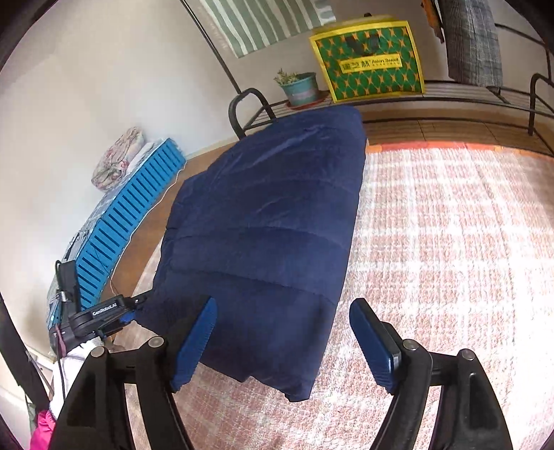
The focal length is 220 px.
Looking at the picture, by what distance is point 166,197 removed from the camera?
150.2 centimetres

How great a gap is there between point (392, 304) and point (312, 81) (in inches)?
32.81

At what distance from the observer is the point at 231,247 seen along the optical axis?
0.661 ft

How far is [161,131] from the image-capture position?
168.4 centimetres

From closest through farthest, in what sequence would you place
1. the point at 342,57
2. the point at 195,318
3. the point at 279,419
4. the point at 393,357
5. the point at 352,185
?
1. the point at 393,357
2. the point at 195,318
3. the point at 279,419
4. the point at 352,185
5. the point at 342,57

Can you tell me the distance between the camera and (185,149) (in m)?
1.80

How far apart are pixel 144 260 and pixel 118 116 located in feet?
5.58

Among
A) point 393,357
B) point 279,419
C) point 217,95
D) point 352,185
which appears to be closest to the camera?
point 393,357

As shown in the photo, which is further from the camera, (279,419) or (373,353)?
(279,419)

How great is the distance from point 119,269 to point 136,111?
4.666 feet

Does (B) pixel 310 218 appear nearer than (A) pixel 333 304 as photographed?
No

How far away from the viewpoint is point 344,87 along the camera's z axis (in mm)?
622

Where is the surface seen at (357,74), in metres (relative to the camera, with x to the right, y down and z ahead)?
(0.259, -0.498, 0.563)

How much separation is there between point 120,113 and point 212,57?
1286mm

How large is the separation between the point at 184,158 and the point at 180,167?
0.332ft

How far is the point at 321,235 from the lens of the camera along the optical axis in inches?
6.81

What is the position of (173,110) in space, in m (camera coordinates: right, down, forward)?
(-0.835, -0.936, 1.464)

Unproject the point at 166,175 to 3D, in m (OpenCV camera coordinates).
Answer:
(-0.942, -0.434, 1.676)

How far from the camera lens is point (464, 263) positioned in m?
0.14

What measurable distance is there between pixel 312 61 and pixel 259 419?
1.30 metres

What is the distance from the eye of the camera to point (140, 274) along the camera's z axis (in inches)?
39.07

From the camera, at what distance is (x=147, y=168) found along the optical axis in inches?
59.81

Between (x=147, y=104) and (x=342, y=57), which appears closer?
(x=342, y=57)
